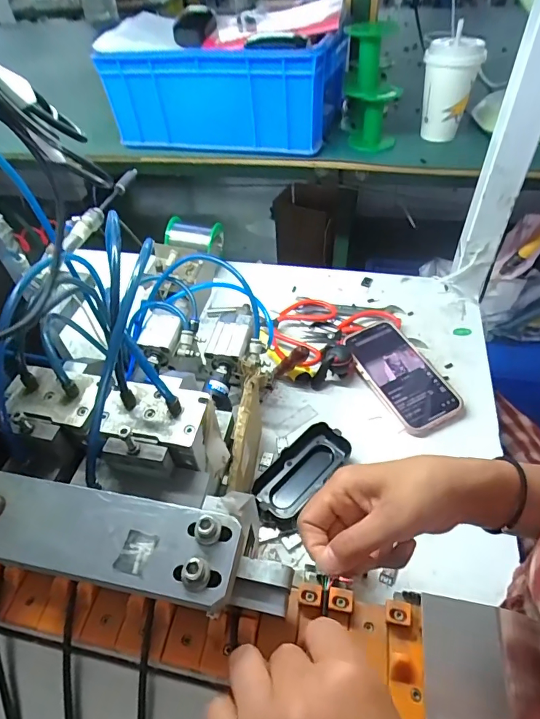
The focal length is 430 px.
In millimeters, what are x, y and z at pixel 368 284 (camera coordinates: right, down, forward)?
(148, -112, 643)

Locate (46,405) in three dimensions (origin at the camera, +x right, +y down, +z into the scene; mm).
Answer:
(-151, 31, 289)

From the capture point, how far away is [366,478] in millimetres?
281

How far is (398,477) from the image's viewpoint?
0.898ft

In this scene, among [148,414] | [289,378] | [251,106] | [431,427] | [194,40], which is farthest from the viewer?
[194,40]

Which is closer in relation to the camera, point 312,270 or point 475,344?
point 475,344

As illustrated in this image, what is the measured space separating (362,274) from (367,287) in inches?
1.00

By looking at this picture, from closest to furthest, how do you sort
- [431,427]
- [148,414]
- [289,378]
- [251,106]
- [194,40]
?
[148,414] < [431,427] < [289,378] < [251,106] < [194,40]

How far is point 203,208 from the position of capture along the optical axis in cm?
208.1

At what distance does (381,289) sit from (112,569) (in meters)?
0.534

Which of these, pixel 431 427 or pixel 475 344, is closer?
pixel 431 427

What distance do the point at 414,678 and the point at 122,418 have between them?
223mm

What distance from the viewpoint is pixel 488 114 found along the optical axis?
699mm

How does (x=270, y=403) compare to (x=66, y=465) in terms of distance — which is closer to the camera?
(x=66, y=465)

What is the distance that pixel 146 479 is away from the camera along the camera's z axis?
0.279 m

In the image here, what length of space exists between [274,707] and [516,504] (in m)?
0.210

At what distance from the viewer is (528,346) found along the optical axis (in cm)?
99.5

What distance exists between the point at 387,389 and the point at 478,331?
0.171m

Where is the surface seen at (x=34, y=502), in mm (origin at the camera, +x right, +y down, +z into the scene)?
(-123, 75, 223)

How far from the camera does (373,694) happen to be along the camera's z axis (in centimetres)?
15.5

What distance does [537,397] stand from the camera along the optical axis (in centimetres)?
99.7

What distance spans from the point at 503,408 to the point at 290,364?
0.351m

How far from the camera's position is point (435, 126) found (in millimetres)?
629
